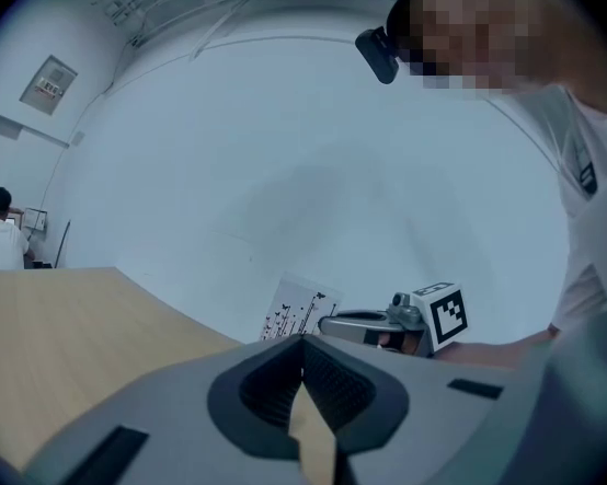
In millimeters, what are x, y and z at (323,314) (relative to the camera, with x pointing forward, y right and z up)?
(198, 26, -92)

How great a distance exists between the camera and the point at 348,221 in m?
0.422

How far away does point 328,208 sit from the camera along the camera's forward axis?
0.429m

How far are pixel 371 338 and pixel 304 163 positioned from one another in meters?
0.442

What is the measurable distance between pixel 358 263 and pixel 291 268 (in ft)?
0.570

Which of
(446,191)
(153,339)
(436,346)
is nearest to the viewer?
(436,346)

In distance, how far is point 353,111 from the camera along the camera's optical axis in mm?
448

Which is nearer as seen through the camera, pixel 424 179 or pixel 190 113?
pixel 424 179

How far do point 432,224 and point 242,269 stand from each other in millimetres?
547

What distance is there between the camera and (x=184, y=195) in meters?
0.475

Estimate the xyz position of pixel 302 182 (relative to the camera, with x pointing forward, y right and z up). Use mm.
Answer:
(440, -1, 165)

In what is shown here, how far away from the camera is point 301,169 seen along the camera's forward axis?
0.444m

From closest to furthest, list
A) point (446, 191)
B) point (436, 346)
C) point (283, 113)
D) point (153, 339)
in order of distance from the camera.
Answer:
point (436, 346) < point (153, 339) < point (446, 191) < point (283, 113)

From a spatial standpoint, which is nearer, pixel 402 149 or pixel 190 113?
pixel 402 149

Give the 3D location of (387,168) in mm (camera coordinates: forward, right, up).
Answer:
(424, 237, 213)

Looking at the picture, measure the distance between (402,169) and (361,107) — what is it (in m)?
0.249

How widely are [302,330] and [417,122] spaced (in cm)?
68.6

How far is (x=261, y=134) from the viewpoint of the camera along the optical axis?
0.466 metres

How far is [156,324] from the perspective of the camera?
1.094 feet

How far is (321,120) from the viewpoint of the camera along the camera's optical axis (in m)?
0.453

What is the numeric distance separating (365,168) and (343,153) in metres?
0.074

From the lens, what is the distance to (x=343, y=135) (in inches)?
17.43

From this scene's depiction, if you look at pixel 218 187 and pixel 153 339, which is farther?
pixel 218 187
